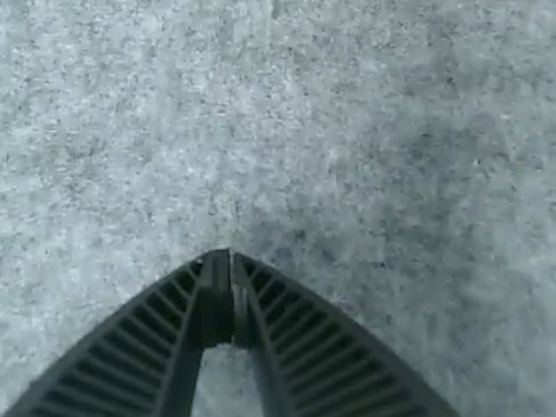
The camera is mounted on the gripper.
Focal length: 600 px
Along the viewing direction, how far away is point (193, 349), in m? About 0.108 m.
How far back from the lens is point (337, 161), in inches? About 6.5 in.
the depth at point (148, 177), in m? About 0.161 m.
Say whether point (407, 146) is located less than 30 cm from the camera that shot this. Yes.
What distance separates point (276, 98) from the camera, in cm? About 16.8 cm.
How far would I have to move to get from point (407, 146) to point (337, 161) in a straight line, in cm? About 2.0 cm.
